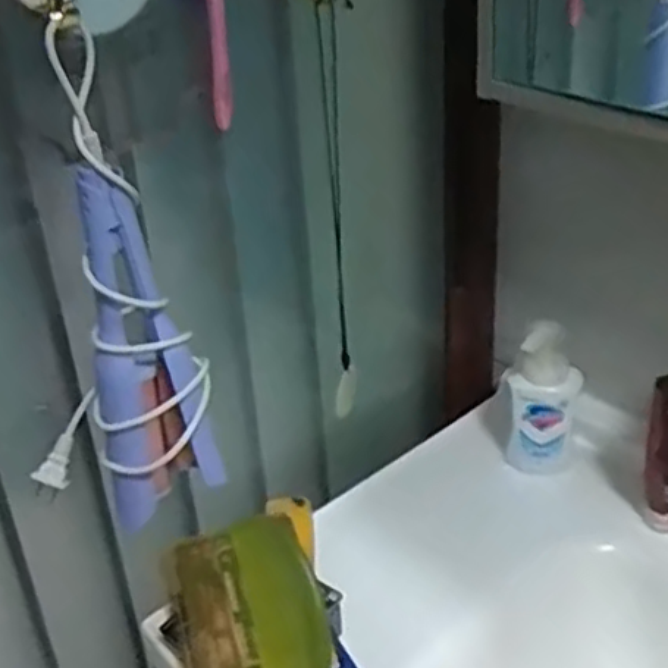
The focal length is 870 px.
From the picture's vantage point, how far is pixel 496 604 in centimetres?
78.6

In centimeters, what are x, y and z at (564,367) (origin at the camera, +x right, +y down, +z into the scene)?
(21.9, 3.2, 83.7)

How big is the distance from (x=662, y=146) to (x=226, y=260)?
0.393 m

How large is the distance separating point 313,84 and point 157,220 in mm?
172

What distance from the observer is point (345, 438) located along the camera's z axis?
0.915 meters

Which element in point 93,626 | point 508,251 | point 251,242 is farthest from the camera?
point 508,251

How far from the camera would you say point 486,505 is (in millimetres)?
863

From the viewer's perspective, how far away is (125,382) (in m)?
0.648

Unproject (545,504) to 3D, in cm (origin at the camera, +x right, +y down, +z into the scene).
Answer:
(20.6, 16.6, 86.5)

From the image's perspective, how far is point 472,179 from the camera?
0.883 metres

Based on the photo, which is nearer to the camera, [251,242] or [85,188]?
[85,188]

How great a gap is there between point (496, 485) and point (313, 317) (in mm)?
251

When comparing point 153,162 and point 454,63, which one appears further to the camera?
point 454,63

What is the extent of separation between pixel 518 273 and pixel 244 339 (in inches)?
13.40

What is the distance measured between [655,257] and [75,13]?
0.576 meters

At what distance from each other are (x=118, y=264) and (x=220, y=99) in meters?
0.156

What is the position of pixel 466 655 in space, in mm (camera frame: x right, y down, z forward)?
(111, 270, 752)

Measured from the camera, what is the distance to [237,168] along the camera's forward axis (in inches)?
27.85

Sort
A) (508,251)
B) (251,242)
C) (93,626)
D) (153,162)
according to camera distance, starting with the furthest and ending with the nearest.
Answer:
(508,251), (93,626), (251,242), (153,162)

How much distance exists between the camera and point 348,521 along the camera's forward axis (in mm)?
823

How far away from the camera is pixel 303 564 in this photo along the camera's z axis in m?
0.717

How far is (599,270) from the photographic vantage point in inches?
35.37

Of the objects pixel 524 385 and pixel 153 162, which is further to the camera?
pixel 524 385
